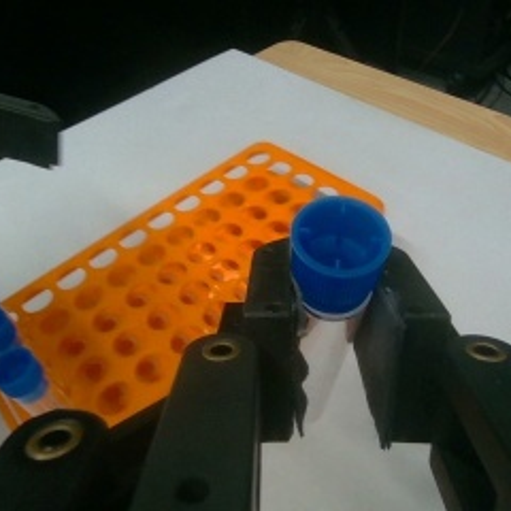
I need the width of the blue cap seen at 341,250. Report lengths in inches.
Roughly 0.6 inches.
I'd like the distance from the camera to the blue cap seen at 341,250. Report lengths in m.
0.072 metres or so.
